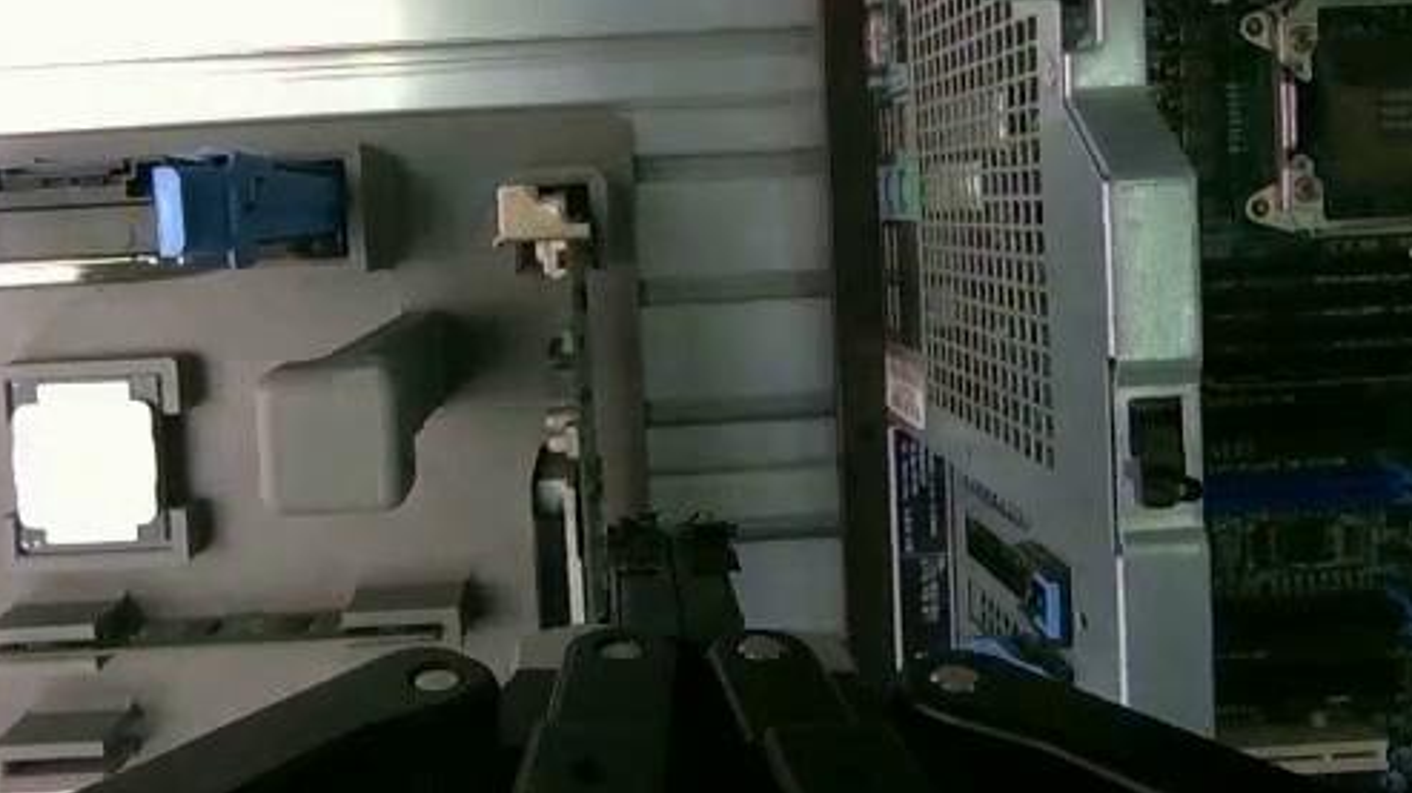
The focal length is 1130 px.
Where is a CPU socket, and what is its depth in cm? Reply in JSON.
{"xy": [1399, 138], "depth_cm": 34.6}
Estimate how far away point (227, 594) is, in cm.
36.0
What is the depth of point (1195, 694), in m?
0.200
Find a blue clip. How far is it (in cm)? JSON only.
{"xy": [221, 201], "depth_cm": 21.2}
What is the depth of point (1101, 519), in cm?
20.5
